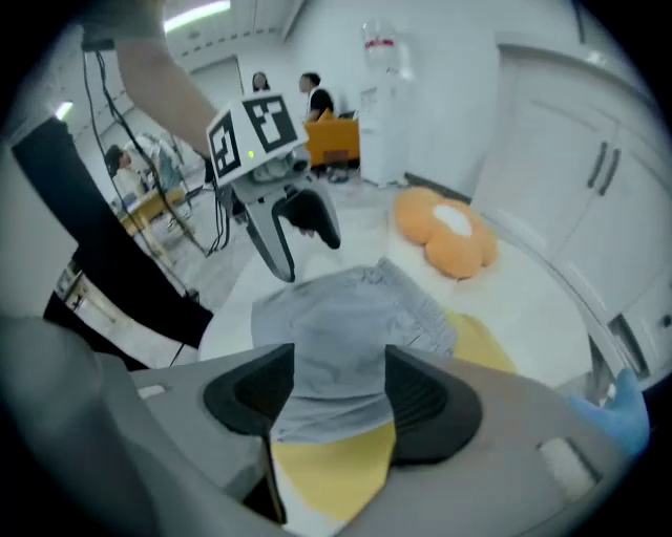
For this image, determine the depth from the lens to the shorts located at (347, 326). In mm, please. 206 millimeters.
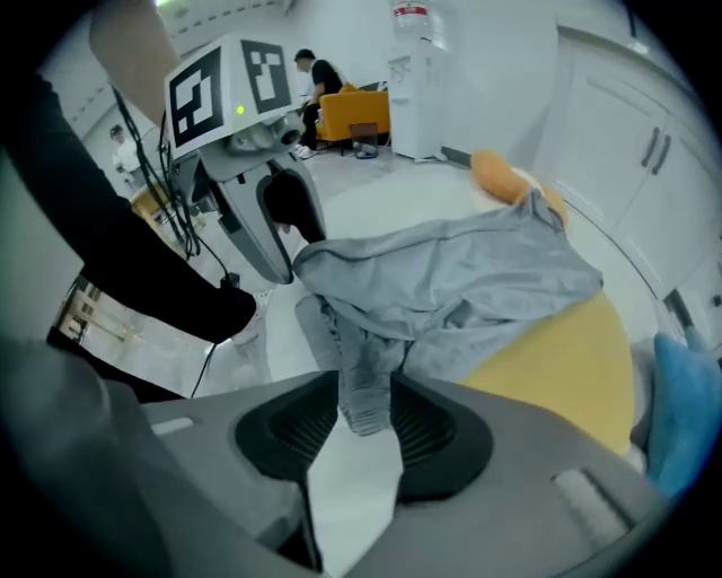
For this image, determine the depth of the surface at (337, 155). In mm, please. 1315 millimeters.
